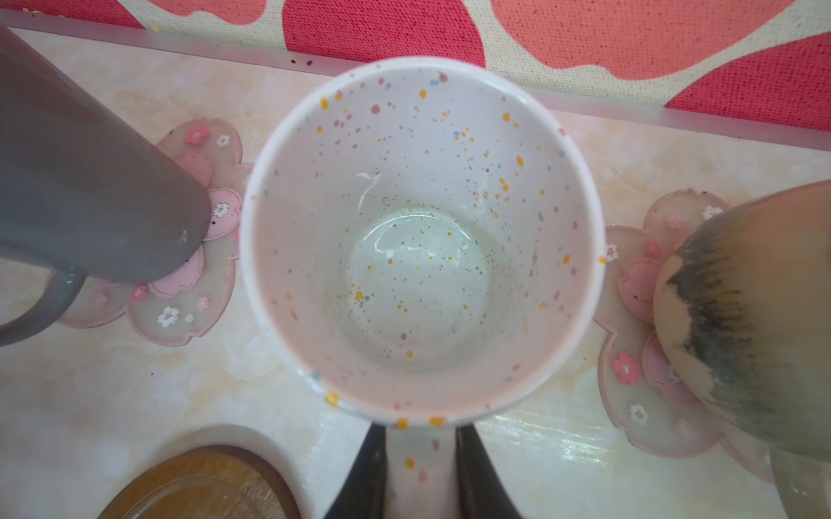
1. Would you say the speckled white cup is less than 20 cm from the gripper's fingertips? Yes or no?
yes
